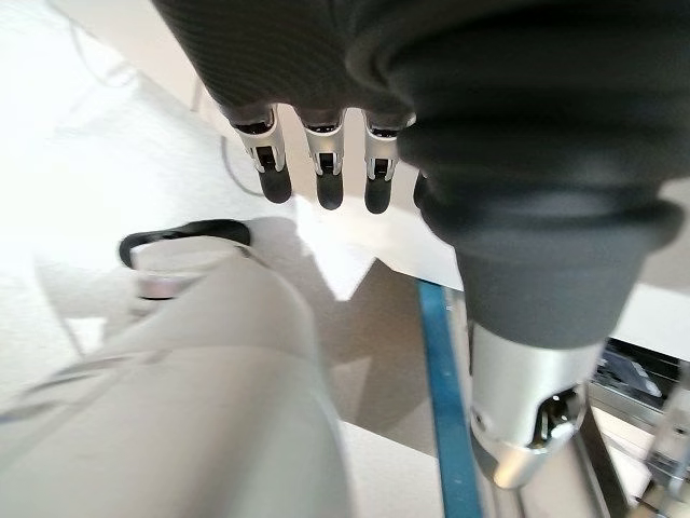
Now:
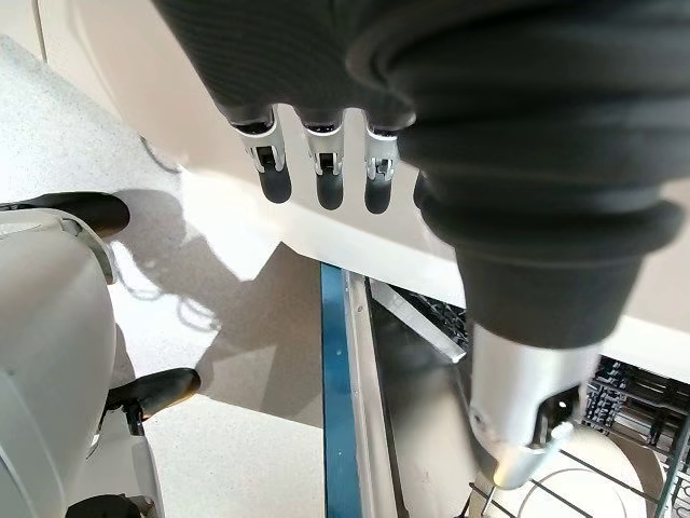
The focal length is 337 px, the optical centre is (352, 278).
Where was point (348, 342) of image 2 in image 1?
[457, 363]
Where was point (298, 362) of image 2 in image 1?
[390, 377]
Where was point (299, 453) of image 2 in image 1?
[390, 471]
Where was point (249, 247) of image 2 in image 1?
[348, 265]
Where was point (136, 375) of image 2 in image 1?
hidden
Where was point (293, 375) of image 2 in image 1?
[386, 390]
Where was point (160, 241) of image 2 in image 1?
[273, 260]
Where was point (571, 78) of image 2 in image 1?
on the gripper
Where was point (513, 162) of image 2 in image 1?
on the gripper
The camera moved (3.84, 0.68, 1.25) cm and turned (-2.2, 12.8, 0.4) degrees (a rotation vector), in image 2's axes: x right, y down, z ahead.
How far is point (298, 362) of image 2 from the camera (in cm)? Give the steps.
In image 1: (390, 377)
Lens distortion: small
Corrected for the turn = (390, 377) rotated by (2.2, -12.8, -0.4) degrees = (315, 363)
Shift in x = 315 - 298 = 17 px
Pixels from centre = 315 - 352 = -37 px
Depth = (focal length * move right - pixels from centre * move ahead) / shift = (337 * 3.84 - (-37) * 1.25) / 17 = (1294.08 - (-46.25)) / 17 = 1340.33 / 17 = 78.8 cm
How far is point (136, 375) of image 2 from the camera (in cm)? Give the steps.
In image 1: hidden, so can't triangulate
Depth ~ 60.7 cm
